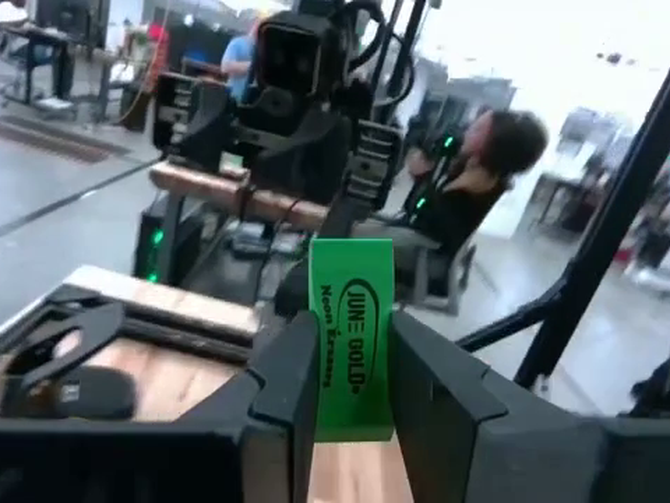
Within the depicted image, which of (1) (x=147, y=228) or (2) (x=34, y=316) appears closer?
(2) (x=34, y=316)

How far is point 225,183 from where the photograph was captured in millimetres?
1695

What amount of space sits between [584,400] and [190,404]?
2.912m

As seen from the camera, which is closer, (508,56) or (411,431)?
(411,431)

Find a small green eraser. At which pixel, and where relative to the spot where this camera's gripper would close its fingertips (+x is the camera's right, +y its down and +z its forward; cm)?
(352,336), offset (-0.2, -0.1, -0.8)

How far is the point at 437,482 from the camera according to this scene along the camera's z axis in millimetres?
78

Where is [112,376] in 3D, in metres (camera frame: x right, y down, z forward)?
(-0.285, 0.160, 0.564)

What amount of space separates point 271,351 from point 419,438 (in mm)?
33

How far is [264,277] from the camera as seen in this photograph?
2751 millimetres

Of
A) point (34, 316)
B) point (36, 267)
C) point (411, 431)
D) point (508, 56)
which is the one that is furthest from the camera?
point (508, 56)

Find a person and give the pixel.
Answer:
(482,173)

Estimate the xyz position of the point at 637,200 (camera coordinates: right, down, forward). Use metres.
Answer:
(0.391, -0.066, 0.597)

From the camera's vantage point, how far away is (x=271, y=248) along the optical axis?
9.261 feet

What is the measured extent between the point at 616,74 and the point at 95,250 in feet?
17.851

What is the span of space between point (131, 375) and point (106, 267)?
228.0 cm

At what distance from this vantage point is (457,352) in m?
0.082

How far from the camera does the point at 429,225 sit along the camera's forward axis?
1996 millimetres

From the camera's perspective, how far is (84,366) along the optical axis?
1.854 ft

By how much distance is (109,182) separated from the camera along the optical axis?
3.999m
